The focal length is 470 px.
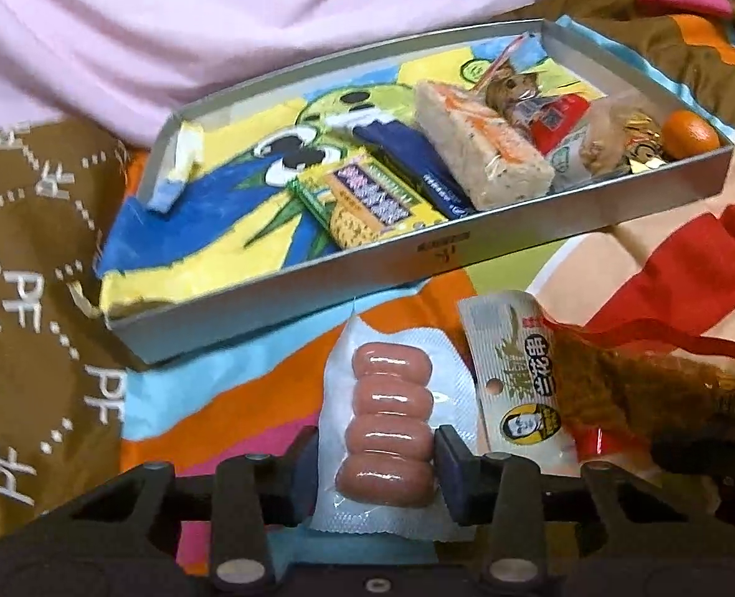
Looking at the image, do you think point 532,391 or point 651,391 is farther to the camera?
point 532,391

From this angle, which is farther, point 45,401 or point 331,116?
point 331,116

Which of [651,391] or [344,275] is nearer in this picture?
[651,391]

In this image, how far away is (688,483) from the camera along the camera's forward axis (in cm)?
13.7

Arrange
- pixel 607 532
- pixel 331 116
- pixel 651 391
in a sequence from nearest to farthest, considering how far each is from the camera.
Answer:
1. pixel 607 532
2. pixel 651 391
3. pixel 331 116

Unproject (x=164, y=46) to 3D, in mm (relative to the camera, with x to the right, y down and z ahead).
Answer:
(-184, -230, 349)

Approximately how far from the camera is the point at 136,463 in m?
0.199

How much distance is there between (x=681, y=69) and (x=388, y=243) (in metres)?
0.273

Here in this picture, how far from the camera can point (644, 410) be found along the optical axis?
135 mm

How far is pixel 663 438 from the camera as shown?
12.8 cm

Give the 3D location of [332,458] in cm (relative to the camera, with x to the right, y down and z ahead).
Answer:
(-1.2, 5.3, 14.9)

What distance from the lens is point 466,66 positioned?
0.360 m

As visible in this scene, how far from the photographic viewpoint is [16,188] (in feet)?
0.782

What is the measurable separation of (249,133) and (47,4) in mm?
265

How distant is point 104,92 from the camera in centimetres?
34.7

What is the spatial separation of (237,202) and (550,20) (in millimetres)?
332

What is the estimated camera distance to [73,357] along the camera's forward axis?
0.212m

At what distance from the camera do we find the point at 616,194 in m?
0.196

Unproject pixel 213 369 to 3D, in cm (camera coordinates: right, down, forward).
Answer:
(-8.1, 3.7, 23.3)

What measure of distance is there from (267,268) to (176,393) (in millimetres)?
83

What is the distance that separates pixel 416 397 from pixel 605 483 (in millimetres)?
83

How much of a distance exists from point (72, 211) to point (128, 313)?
114 mm

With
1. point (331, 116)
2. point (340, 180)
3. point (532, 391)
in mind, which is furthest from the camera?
point (331, 116)
